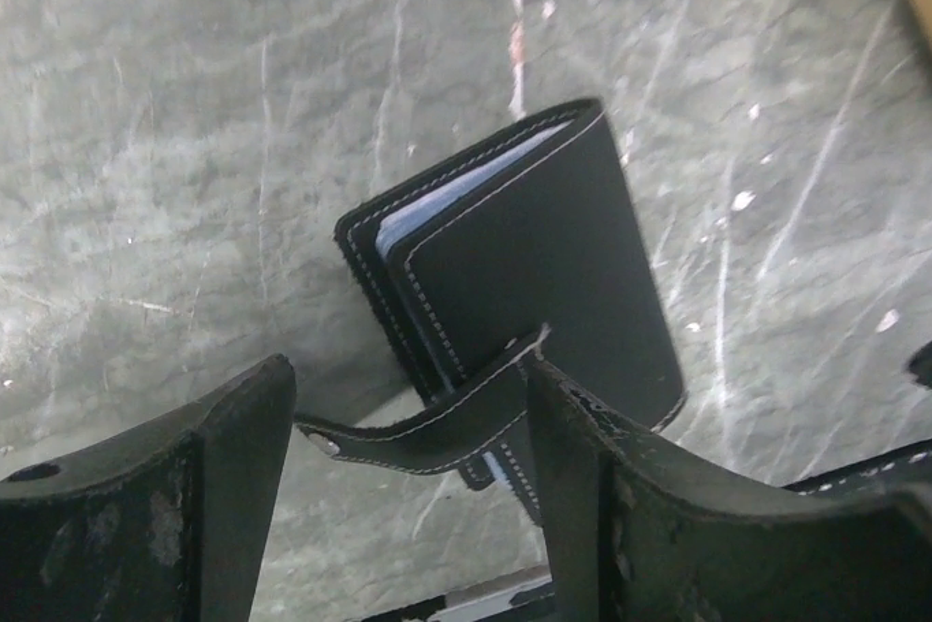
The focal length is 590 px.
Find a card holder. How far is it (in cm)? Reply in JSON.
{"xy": [496, 256], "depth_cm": 14.9}
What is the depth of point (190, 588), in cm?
8.6
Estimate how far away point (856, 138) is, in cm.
20.7
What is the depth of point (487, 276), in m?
0.149
